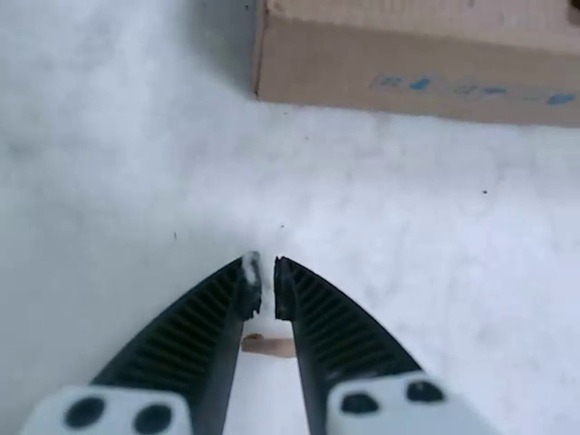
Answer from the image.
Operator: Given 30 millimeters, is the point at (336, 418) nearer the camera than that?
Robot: no
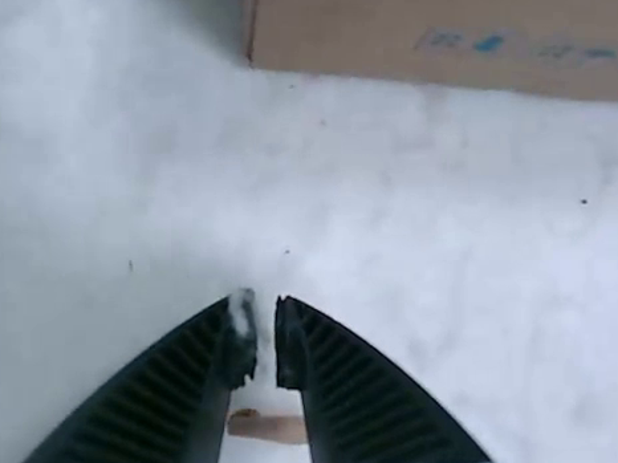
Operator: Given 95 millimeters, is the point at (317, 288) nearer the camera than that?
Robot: no
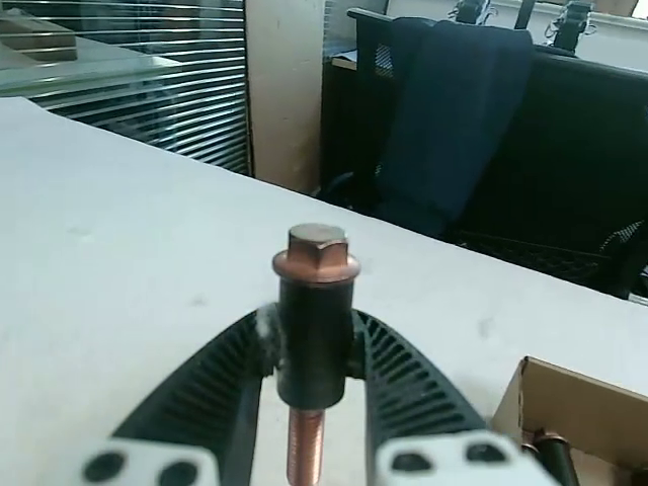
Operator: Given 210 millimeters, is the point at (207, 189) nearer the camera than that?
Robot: no
